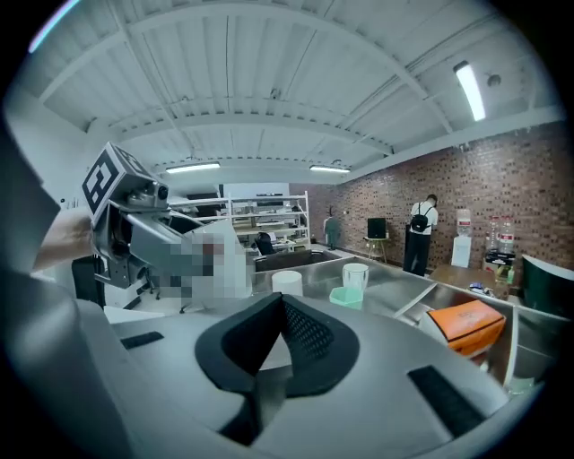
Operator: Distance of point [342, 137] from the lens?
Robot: Roughly 2.1 m
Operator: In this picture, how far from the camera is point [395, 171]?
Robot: Roughly 2.6 m
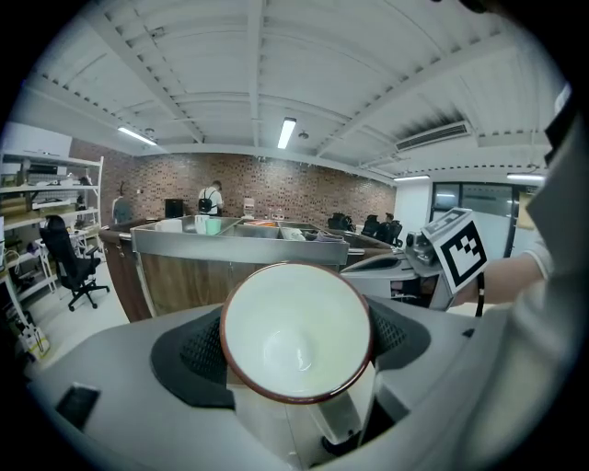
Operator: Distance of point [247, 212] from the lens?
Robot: Roughly 3.3 m
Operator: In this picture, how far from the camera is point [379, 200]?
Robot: Roughly 4.5 m
